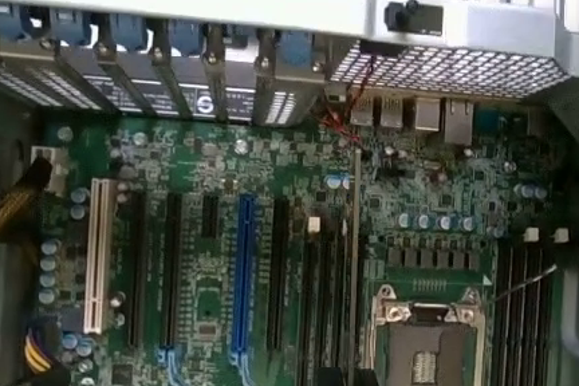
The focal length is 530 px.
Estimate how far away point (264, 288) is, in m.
0.316
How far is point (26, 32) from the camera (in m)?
0.188
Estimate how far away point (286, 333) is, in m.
0.319
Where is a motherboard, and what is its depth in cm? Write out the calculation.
Location: (207, 247)
Edge pixels: (35, 301), (495, 294)
Apparent span = √((495 - 35)² + (301 - 294)²) = 460 px
Physical span ≈ 27.7 cm
Distance = focal length × physical span / apparent span = 530 × 27.7 / 460 = 31.9 cm
